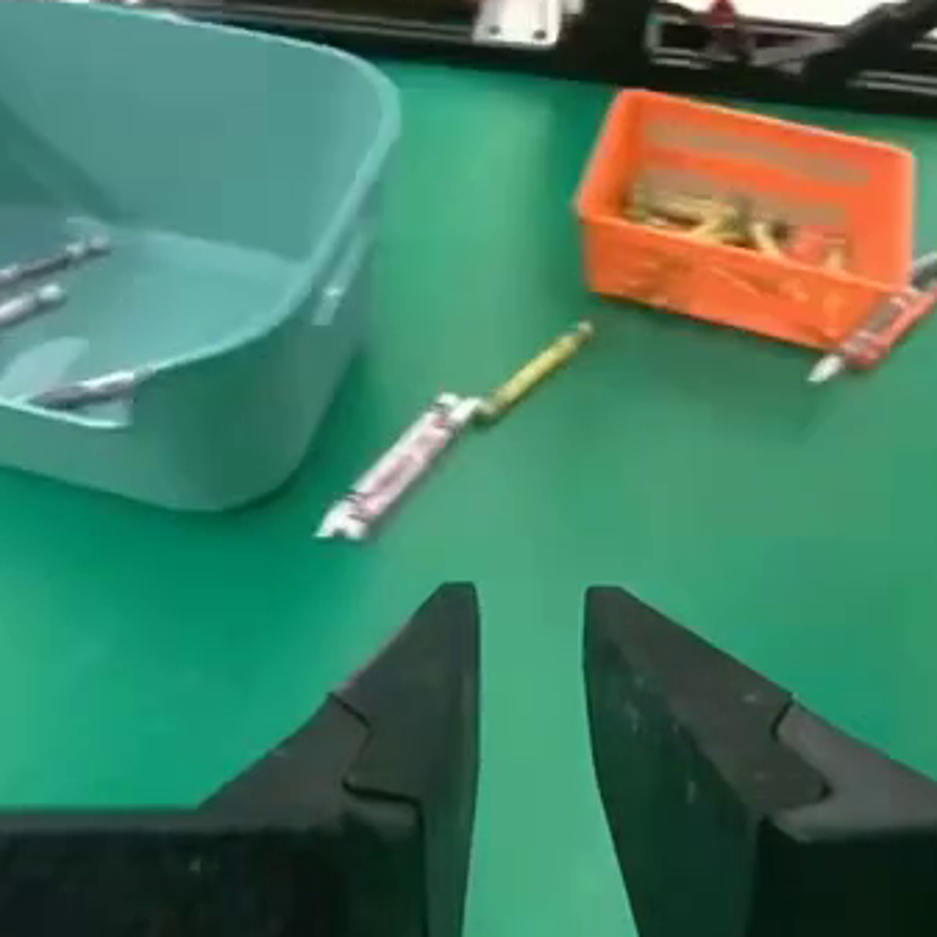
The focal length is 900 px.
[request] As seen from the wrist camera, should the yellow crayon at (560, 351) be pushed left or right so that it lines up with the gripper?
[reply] Left
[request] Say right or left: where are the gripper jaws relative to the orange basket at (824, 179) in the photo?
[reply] Left
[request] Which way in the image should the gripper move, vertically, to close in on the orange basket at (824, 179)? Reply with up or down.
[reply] Up
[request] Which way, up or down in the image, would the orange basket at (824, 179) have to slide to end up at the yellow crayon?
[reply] Down
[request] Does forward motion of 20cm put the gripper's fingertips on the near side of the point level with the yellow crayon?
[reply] Yes
